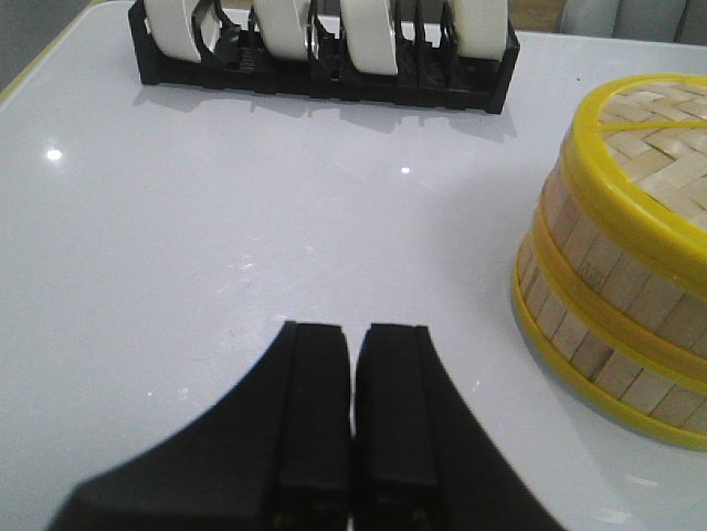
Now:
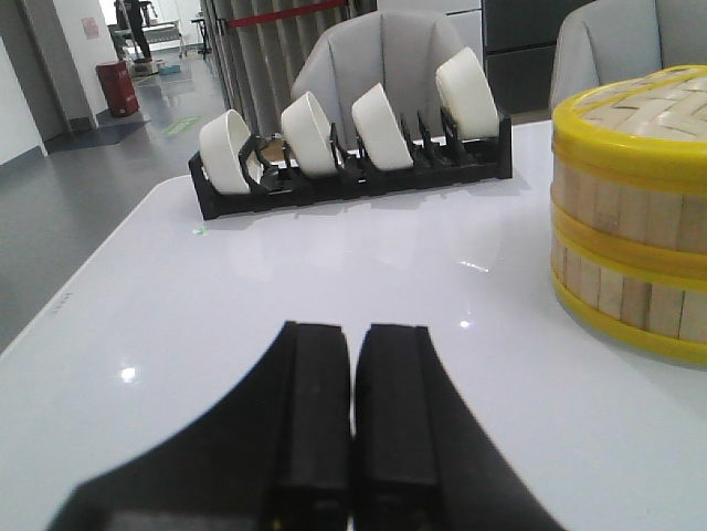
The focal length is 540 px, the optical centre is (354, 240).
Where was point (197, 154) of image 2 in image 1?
[139, 2]
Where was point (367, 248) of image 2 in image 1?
[326, 178]
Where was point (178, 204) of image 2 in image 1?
[111, 51]
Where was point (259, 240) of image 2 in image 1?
[204, 134]
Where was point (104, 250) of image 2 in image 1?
[16, 101]
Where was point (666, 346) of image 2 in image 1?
[605, 403]
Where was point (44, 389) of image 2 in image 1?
out of view
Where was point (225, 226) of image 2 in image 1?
[167, 100]
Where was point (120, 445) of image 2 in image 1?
[17, 405]
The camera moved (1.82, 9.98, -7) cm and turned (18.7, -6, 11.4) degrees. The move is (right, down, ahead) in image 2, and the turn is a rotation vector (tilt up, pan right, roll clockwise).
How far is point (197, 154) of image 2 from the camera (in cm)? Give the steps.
In image 1: (139, 2)
Lens distortion: small
Corrected for the turn = (139, 2) rotated by (-18.7, 6, -11.4) degrees = (193, 232)
Shift in y = 232 − 154 = 78 px
Pixels from centre = 232 − 240 = -8 px
Depth = (focal length × move down − pixels from centre × move ahead) / shift = (540 × 9.98 − (-8) × (-7)) / 78 = (5389.2 − 56) / 78 = 5333.2 / 78 = 68.4 cm
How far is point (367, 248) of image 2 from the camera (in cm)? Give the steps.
In image 1: (326, 178)
Lens distortion: small
Corrected for the turn = (326, 178) rotated by (-18.7, 6, -11.4) degrees = (389, 356)
Shift in y = 356 − 248 = 108 px
Pixels from centre = 356 − 240 = 116 px
Depth = (focal length × move down − pixels from centre × move ahead) / shift = (540 × 9.98 − 116 × (-7)) / 108 = (5389.2 − (-812)) / 108 = 6201.2 / 108 = 57.4 cm
